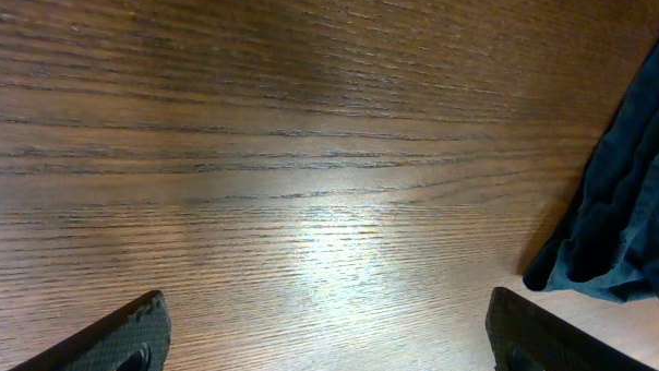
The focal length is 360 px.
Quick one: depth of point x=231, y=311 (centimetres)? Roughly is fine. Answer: ~12 cm
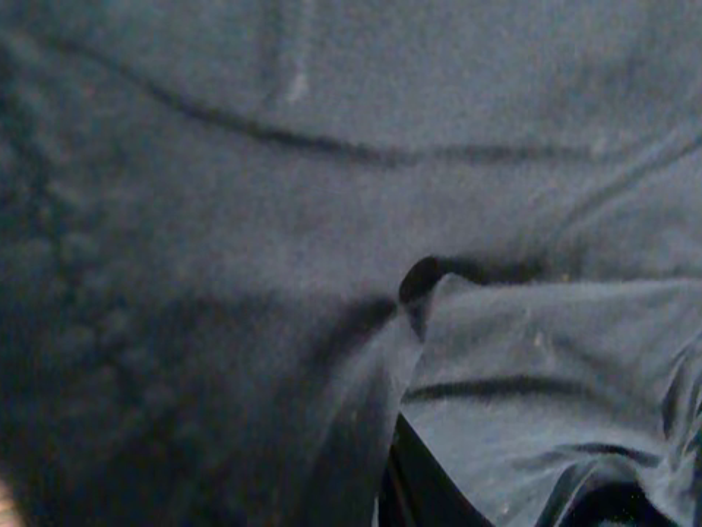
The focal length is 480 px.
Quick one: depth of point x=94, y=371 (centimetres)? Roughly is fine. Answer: ~9 cm
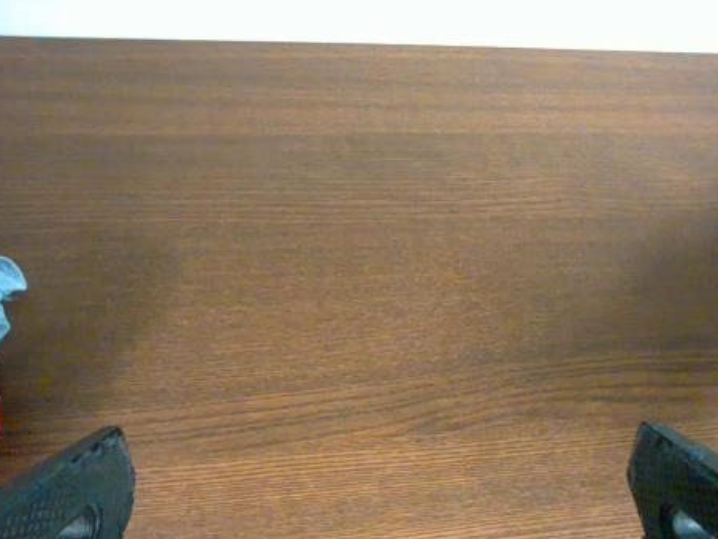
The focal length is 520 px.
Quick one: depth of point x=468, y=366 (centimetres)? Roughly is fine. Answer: ~34 cm
